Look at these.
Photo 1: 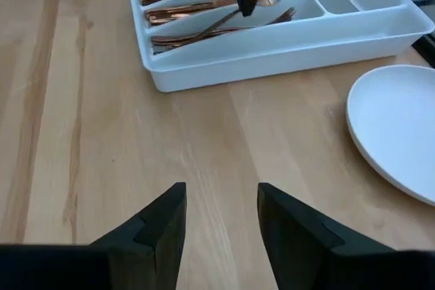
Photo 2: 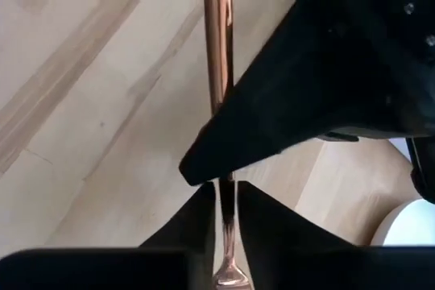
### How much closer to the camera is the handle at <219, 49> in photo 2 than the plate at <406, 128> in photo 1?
21.6 cm.

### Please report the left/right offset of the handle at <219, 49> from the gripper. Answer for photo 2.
Left 0.4 cm.

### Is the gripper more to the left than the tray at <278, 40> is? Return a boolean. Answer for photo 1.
True

